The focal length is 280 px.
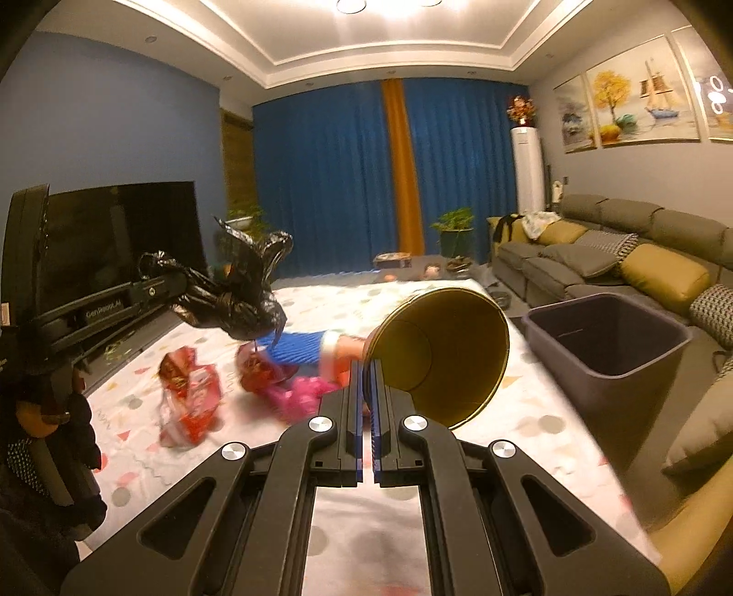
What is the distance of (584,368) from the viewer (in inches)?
9.24

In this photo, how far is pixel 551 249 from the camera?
1737 millimetres

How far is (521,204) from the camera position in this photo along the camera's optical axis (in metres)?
2.814

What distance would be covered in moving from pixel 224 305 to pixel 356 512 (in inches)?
7.97

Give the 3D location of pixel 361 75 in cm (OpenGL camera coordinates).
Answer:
(-4.5, 255.0, -248.6)

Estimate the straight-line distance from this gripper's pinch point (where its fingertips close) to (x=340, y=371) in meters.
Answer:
0.219

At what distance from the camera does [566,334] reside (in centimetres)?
40.1

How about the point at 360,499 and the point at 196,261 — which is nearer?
the point at 360,499

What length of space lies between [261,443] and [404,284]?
21.58 inches

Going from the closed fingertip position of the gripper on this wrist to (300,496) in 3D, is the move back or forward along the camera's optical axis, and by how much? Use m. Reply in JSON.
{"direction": "back", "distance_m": 0.075}

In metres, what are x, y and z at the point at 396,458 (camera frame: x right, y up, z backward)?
(0.009, -0.045, -0.072)

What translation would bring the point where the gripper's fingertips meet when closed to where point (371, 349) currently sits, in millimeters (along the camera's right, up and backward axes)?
(1, 14, 2)

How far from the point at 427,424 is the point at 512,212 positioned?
3.596 m

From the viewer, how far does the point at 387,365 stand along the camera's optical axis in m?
0.154

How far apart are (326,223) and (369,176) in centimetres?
76.4

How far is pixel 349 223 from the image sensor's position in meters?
3.265

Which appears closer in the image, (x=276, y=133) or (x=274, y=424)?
(x=274, y=424)

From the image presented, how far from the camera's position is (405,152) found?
2.927 metres

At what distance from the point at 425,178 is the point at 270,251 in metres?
3.191

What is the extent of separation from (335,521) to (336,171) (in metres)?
3.364

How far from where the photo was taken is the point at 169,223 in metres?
1.556

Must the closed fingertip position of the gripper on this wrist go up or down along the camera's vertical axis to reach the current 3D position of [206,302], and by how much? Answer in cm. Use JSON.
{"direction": "up", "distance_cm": 3.4}

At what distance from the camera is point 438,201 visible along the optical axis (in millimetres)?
3077

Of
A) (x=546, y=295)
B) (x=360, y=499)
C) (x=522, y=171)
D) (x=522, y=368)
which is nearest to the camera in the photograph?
(x=360, y=499)

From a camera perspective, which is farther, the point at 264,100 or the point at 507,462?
the point at 264,100

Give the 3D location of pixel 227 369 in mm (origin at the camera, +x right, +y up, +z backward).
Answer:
(-228, -115, -418)

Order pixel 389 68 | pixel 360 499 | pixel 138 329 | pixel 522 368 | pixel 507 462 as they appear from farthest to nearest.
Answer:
1. pixel 389 68
2. pixel 138 329
3. pixel 522 368
4. pixel 360 499
5. pixel 507 462
